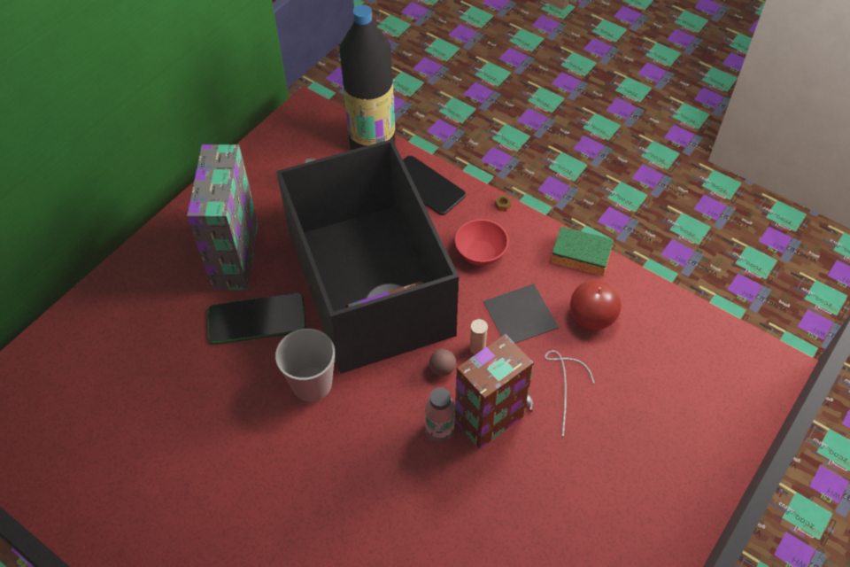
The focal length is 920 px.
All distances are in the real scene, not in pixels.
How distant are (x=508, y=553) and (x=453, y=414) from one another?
211mm

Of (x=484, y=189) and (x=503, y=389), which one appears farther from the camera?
(x=484, y=189)

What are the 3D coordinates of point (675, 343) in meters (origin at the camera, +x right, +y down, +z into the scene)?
(0.408, 0.097, 1.505)

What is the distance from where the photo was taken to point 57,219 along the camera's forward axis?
155.4 centimetres

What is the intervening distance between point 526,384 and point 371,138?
0.59m

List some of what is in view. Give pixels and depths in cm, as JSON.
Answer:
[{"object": "sponge", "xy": [582, 251], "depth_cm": 157.4}, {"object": "cup", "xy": [307, 361], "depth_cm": 146.8}]

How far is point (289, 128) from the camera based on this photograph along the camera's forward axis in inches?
70.37

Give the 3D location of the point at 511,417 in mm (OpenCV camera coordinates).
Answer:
(130, 203, 1396)

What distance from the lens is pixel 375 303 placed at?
53.26 inches

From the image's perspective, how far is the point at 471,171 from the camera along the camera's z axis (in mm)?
2704

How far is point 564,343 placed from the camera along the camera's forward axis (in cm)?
150.7

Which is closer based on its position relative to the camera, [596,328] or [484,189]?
[596,328]

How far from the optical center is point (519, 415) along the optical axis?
1.42 m

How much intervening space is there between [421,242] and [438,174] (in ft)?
0.74

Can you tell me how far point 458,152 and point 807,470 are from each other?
50.69 inches

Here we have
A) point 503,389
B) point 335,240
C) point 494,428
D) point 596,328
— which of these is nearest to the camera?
point 503,389

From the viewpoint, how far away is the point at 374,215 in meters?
1.66

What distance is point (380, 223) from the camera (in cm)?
164.7
